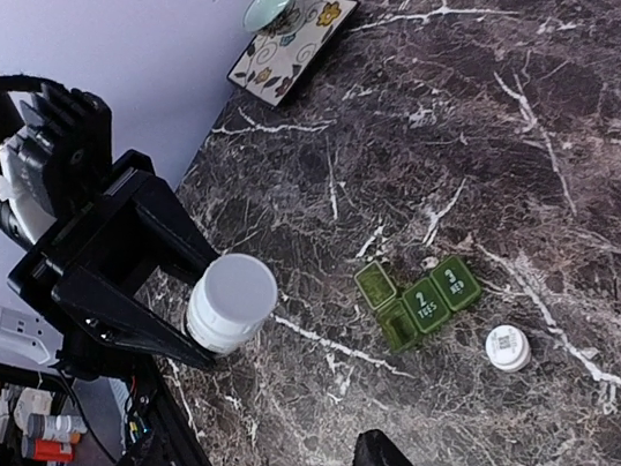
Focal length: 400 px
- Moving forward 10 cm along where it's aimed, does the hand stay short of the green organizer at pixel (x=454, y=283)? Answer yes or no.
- yes
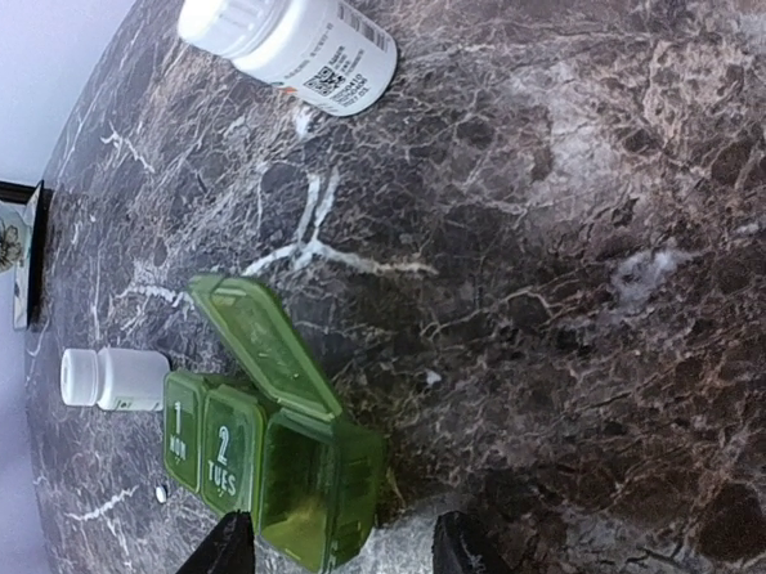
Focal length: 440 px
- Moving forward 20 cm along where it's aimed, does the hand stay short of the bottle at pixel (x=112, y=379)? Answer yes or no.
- no
